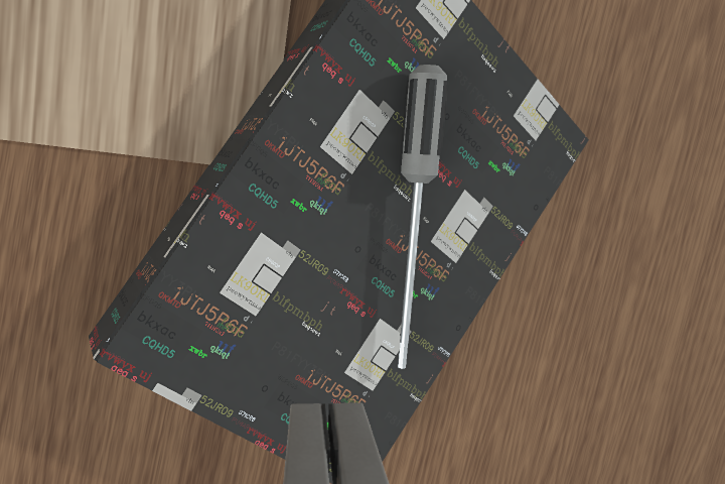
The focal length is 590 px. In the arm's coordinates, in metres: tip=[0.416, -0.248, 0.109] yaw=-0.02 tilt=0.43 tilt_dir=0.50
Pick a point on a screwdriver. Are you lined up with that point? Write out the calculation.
Screwdriver: at (420, 162)
Spot straight below the gripper: (231, 322)
Error right in the picture ≈ 0.065 m
Error up in the picture ≈ 0.052 m
Picture right, in the arm's axes = (cos(yaw), sin(yaw)) = (cos(-0.02), sin(-0.02)) = (1.000, -0.020)
Picture up, in the arm's axes = (-sin(yaw), cos(yaw)) = (0.020, 1.000)
Move = error right × picture right + error up × picture up = 0.065 × (1.000, -0.020) + 0.052 × (0.020, 1.000) = (0.066, 0.051) m
New position = tip + move = (0.416, -0.248) + (0.066, 0.051) = (0.482, -0.197) m
Distance to move = √(0.066² + 0.051²) = 0.083 m
Lined up (within 0.02 m)? 0.083 ≥ 0.02, so no
